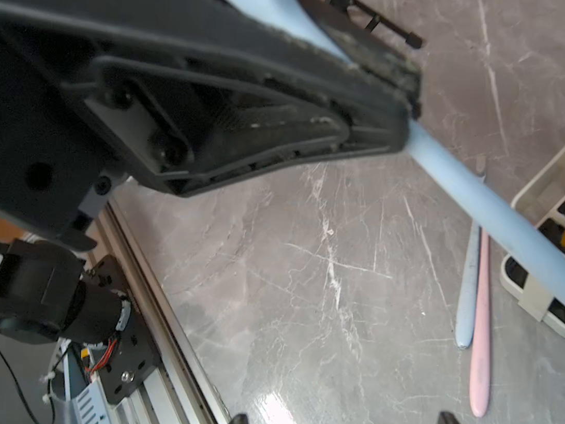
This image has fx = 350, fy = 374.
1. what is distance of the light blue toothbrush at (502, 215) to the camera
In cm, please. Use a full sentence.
The light blue toothbrush at (502, 215) appears at a camera distance of 8.7 centimeters.
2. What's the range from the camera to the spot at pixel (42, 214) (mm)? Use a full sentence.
In this image, the depth of the spot at pixel (42, 214) is roughly 105 millimeters.
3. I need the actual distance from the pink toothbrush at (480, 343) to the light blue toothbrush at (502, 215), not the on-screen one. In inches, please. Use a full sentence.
The distance from the pink toothbrush at (480, 343) to the light blue toothbrush at (502, 215) is 9.0 inches.
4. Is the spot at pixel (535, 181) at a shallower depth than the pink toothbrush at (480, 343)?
Yes.
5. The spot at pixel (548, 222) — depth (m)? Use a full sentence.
The z-distance from the camera to the spot at pixel (548, 222) is 0.270 meters.
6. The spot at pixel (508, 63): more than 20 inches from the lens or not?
No.
